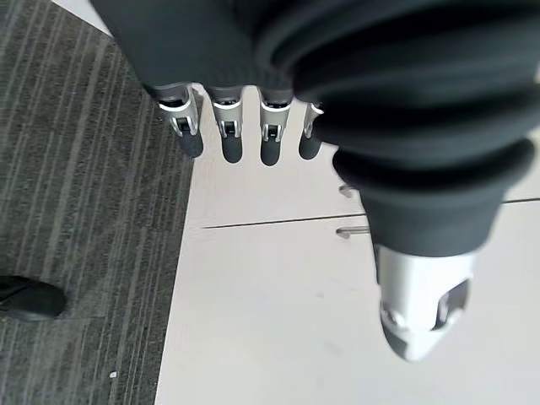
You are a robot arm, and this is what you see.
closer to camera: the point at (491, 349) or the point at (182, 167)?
The point at (491, 349)
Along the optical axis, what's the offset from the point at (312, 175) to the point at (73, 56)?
5.7 inches
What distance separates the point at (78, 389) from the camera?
20.9 inches
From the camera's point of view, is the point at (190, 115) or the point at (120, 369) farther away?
The point at (120, 369)
